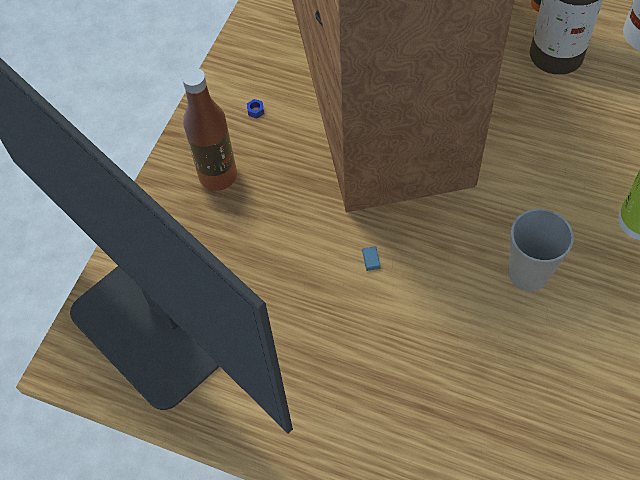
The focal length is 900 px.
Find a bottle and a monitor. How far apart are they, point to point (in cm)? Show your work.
Bottle: at (207, 134), depth ≈ 124.4 cm
Monitor: at (150, 263), depth ≈ 98.0 cm
Offset across the image ≈ 17.4 cm
Depth offset = 124.4 − 98.0 = 26.4 cm
Straight-line distance = √(offset across the image² + depth offset²) = √(17.4² + 26.4²) = 31.6 cm
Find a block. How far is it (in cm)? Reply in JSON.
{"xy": [371, 258], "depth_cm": 128.5}
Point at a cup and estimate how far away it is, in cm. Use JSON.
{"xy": [540, 243], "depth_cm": 125.3}
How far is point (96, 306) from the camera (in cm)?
126.6
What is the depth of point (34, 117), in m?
0.925
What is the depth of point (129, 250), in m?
1.025
